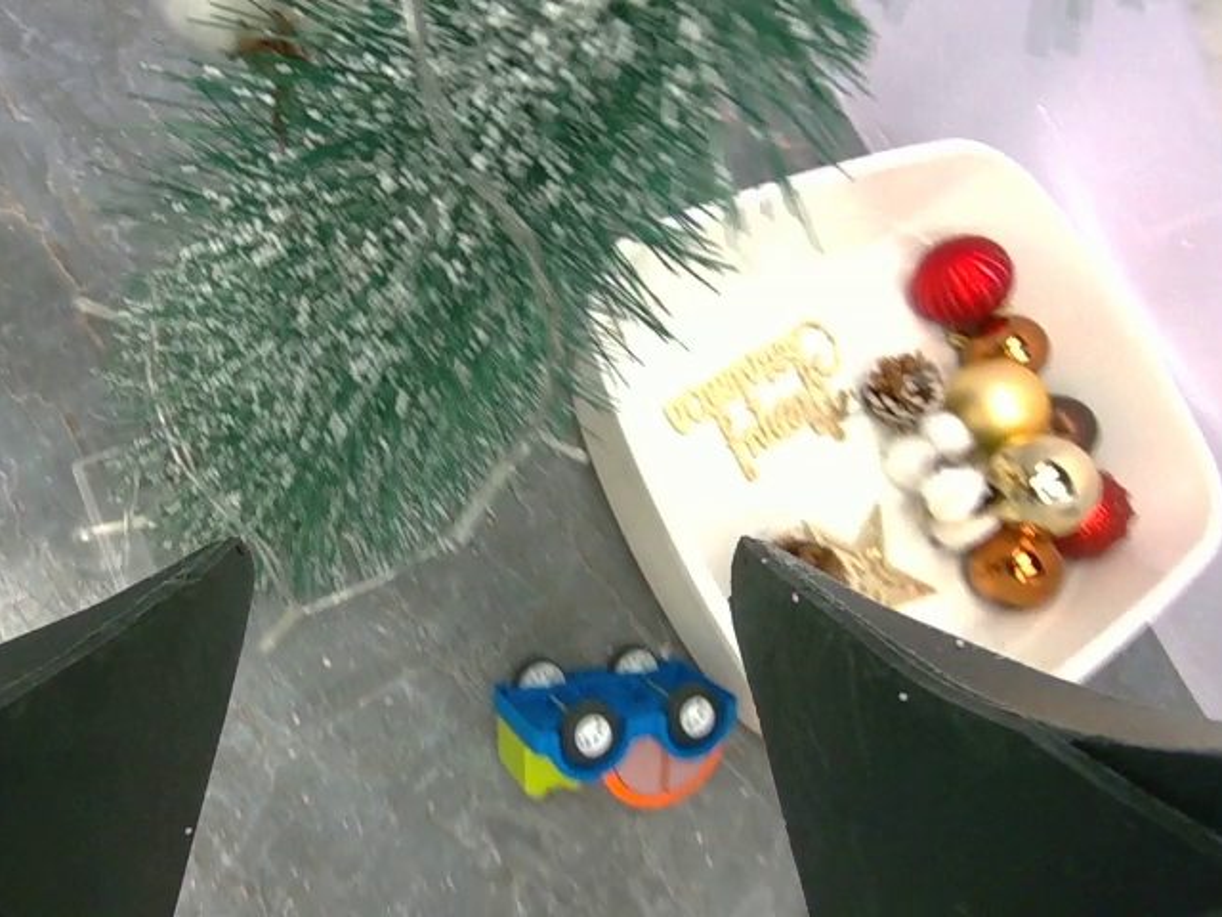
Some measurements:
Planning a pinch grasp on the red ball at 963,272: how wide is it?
approx. 0.056 m

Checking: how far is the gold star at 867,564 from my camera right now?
approx. 0.457 m

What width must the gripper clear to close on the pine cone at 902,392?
approx. 0.039 m

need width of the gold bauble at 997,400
approx. 0.051 m

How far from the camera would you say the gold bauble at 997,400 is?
approx. 0.471 m

